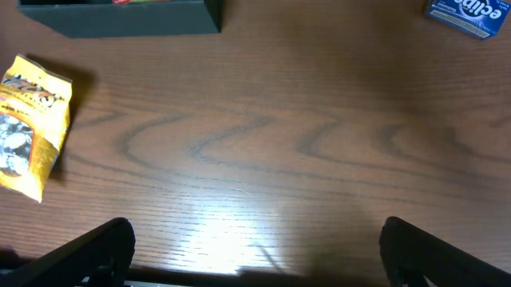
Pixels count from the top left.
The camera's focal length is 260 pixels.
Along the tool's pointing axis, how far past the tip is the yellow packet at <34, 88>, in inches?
9.3 inches
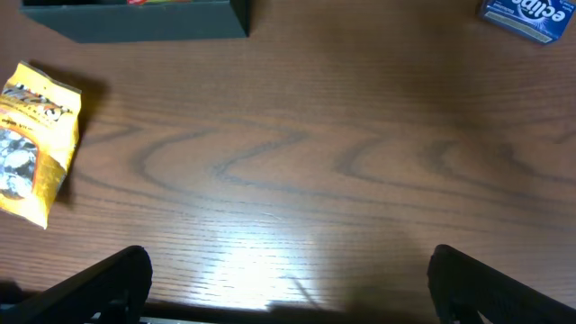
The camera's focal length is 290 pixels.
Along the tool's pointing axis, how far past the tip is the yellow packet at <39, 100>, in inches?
9.3 inches
